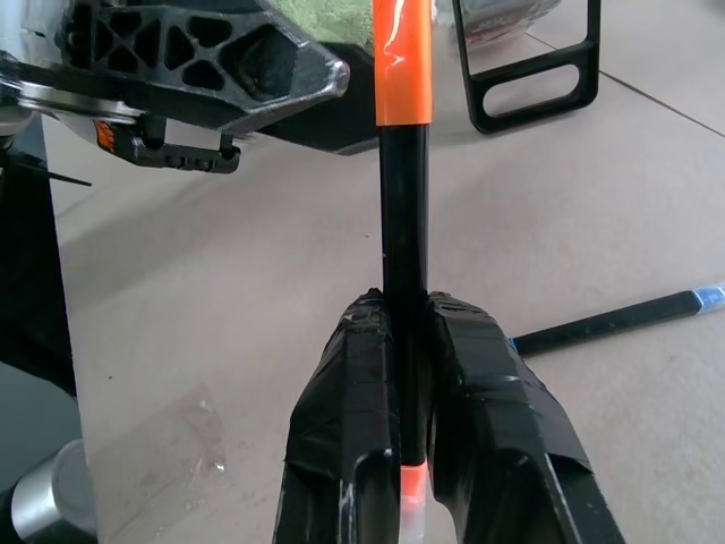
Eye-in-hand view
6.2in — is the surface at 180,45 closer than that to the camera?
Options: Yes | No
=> Yes
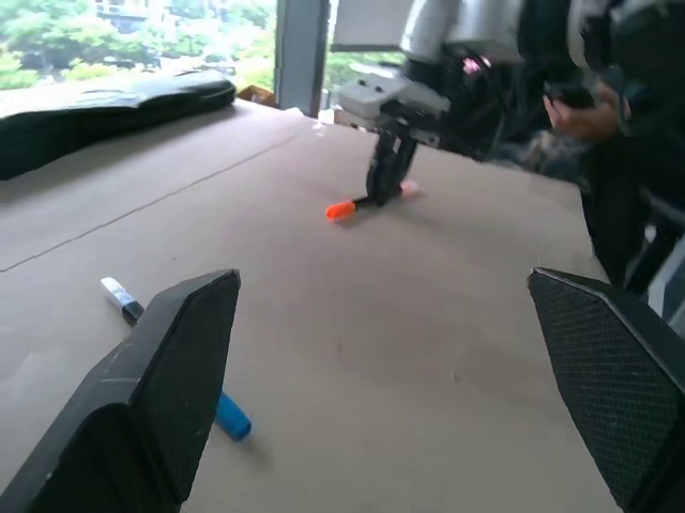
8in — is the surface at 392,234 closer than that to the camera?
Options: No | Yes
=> No
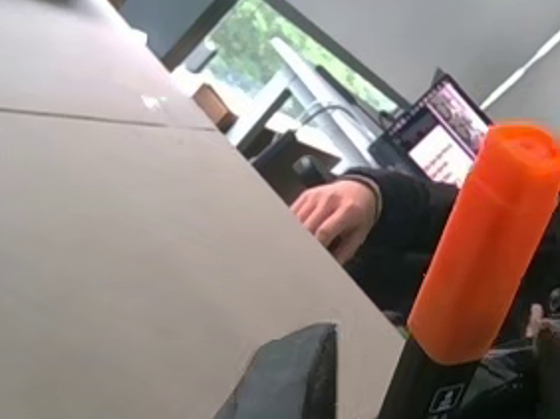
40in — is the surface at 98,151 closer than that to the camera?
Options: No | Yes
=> Yes
